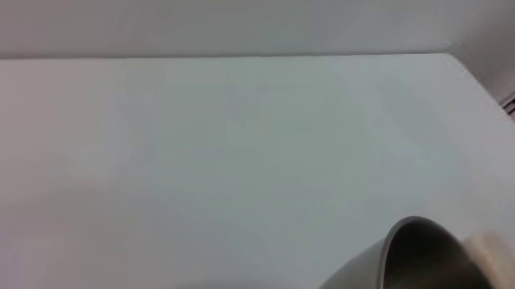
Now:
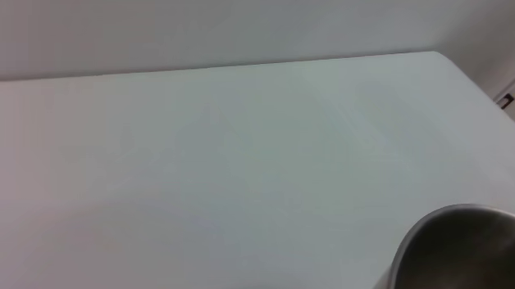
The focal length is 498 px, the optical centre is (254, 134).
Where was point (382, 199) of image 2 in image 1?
[397, 179]
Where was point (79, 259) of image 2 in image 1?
[155, 204]
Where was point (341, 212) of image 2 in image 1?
[361, 187]
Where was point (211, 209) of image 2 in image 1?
[254, 175]
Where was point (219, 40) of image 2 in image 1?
[263, 34]
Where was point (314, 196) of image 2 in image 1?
[339, 171]
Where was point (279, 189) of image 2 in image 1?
[309, 164]
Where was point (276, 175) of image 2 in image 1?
[307, 152]
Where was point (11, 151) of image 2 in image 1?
[100, 116]
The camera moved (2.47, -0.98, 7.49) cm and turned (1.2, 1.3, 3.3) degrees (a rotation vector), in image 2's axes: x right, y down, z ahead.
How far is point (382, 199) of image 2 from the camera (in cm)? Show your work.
Match in image 1: (397, 179)
Lens distortion: small
With the camera's turn undone = (397, 179) rotated by (-1.2, -1.3, -3.3) degrees = (388, 181)
Shift in y = 181 − 199 = -18 px
Pixels from centre = 181 − 134 = 47 px
Depth = (focal length × move down − pixels from centre × move ahead) / shift = (498 × (-0.98) − 47 × 7.49) / (-18) = (-488.04 − 352.03) / (-18) = -840.07 / (-18) = 46.7 cm
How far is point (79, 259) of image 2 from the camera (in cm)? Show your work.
Match in image 1: (155, 204)
Lens distortion: small
With the camera's turn undone = (155, 204) rotated by (-1.2, -1.3, -3.3) degrees = (147, 221)
Shift in x = 147 − 79 = 68 px
Pixels from centre = 147 − 254 = -107 px
Depth = (focal length × move right − pixels from centre × move ahead) / shift = (498 × 2.47 − (-107) × 7.49) / 68 = (1230.06 − (-801.43)) / 68 = 2031.49 / 68 = 29.9 cm
